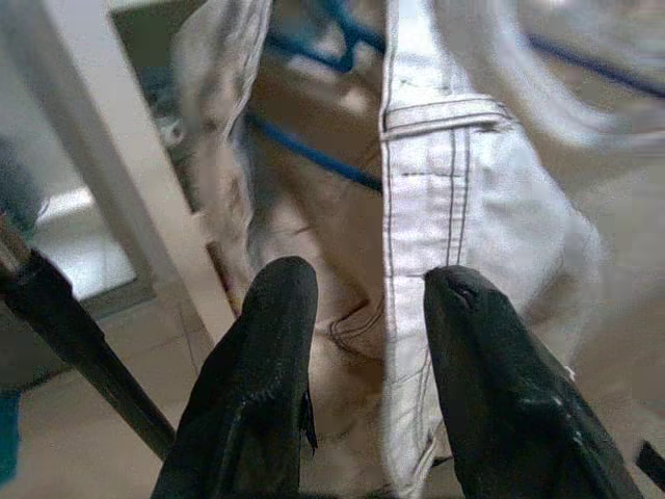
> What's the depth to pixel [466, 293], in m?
0.081 m from the camera.
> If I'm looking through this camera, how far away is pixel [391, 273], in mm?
It's about 139 mm away.
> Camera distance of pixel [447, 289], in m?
I'd estimate 0.086 m.
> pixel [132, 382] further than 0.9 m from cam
no
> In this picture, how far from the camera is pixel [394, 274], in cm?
Approximately 13.8 cm.
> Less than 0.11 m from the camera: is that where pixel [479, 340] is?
yes
